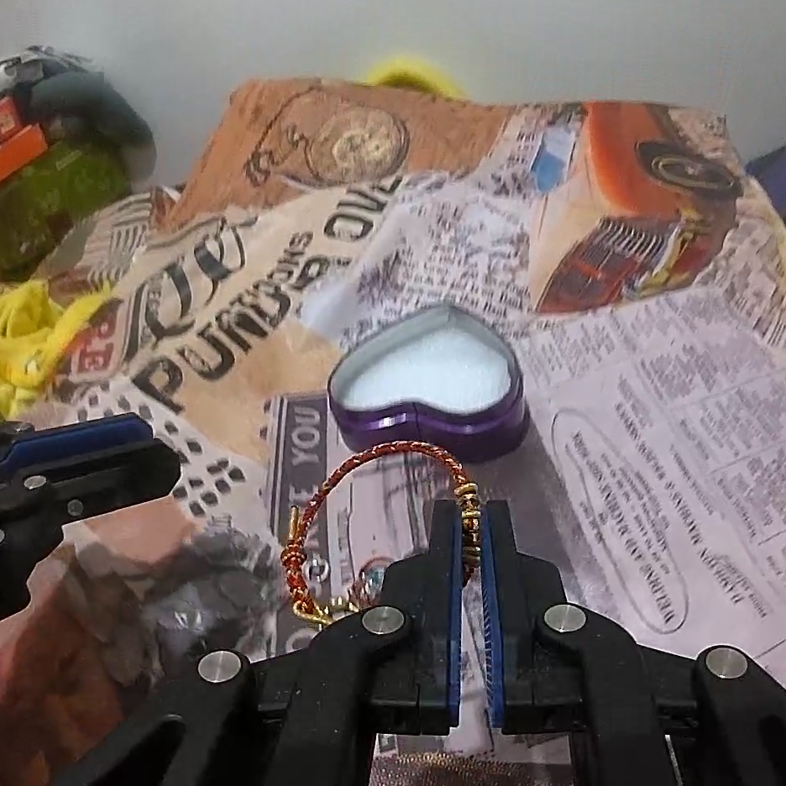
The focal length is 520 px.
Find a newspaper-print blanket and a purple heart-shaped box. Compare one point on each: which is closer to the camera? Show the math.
Newspaper-print blanket: at (711, 484), depth ≈ 22.3 cm
Purple heart-shaped box: at (436, 378), depth ≈ 27.4 cm
Depths: 22.3 < 27.4
Closer to the camera: newspaper-print blanket
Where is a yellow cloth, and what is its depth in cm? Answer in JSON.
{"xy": [25, 329], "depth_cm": 51.1}
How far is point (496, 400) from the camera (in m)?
0.248
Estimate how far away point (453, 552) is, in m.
0.099
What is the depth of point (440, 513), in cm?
11.3
